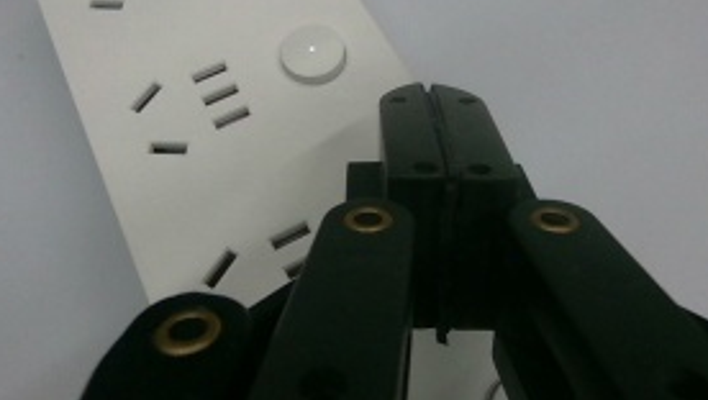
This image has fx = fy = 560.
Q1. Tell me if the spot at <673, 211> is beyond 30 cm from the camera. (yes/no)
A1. no

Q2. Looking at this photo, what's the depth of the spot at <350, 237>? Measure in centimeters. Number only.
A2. 7.3

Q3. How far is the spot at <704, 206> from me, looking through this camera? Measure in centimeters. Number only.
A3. 14.3

